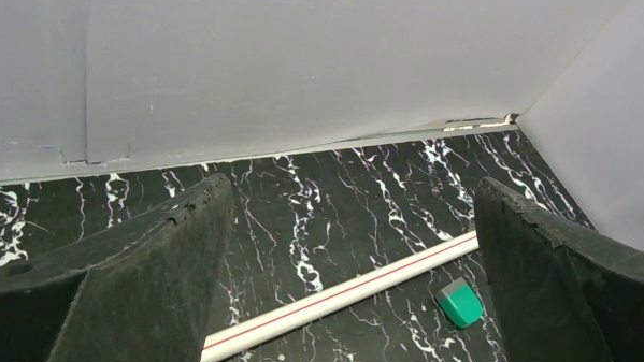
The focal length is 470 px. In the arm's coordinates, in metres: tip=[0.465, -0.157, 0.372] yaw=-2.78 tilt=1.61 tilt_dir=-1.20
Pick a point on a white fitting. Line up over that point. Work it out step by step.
White fitting: at (258, 330)
Going straight down, the gripper lands: below the picture
Error right in the picture ≈ 0.047 m
Error up in the picture ≈ 0.073 m
Picture right, in the arm's axes = (cos(yaw), sin(yaw)) = (cos(-2.78), sin(-2.78)) = (-0.935, -0.354)
Picture up, in the arm's axes = (-sin(yaw), cos(yaw)) = (0.354, -0.935)
Move = error right × picture right + error up × picture up = 0.047 × (-0.935, -0.354) + 0.073 × (0.354, -0.935) = (-0.018, -0.085) m
Goal = tip + move = (0.465, -0.157) + (-0.018, -0.085) = (0.447, -0.242) m
Length of the move = √((-0.018)² + (-0.085)²) = 0.087 m
Lined up already (within 0.02 m)? 0.087 ≥ 0.02, so no
